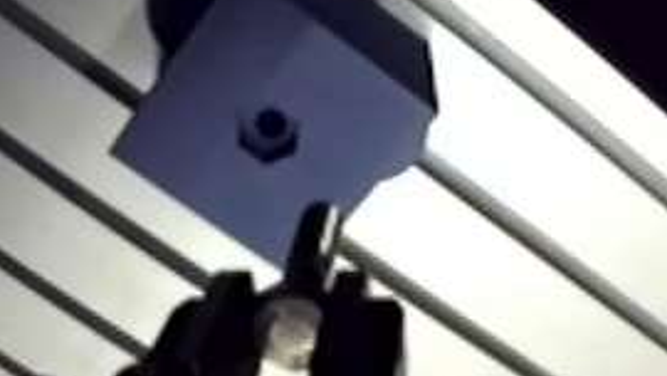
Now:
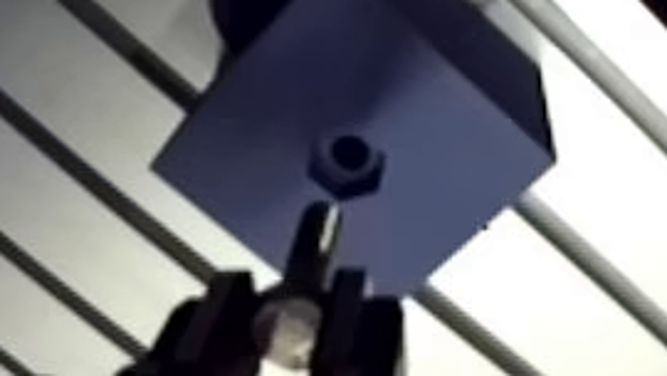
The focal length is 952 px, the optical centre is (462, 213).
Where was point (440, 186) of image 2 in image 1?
[348, 145]
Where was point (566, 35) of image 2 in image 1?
[448, 13]
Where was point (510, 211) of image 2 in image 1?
[412, 166]
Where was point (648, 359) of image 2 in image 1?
[557, 295]
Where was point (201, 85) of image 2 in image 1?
[145, 86]
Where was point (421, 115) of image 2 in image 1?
[325, 87]
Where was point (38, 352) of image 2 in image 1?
[20, 343]
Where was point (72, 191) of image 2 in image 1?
[41, 193]
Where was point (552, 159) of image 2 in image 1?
[435, 112]
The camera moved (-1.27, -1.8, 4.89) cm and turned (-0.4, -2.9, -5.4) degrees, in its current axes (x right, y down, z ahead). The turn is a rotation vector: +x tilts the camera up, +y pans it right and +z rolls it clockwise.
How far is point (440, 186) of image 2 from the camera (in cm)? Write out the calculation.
In image 1: (348, 145)
Lens distortion: small
With the camera's turn undone = (348, 145) rotated by (0.4, 2.9, 5.4) degrees = (404, 131)
Parallax in y = 131 - 186 = -55 px
Pixels from centre = 131 - 213 = -82 px
Depth = (focal length · move down - pixels from centre · move ahead) / parallax = (952 · (-1.8) - (-82) · 4.89) / (-55) = (-1713.6 - (-400.98)) / (-55) = -1312.62 / (-55) = 23.9 cm
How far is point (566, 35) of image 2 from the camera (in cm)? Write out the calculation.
In image 1: (448, 13)
Lens distortion: small
With the camera's turn undone = (448, 13) rotated by (0.4, 2.9, 5.4) degrees = (515, 8)
Parallax in x = 515 - 566 = -51 px
Pixels from centre = 515 - 462 = 53 px
Depth = (focal length · move right - pixels from centre · move ahead) / parallax = (952 · (-1.27) - 53 · 4.89) / (-51) = (-1209.04 - 259.17) / (-51) = -1468.21 / (-51) = 28.8 cm
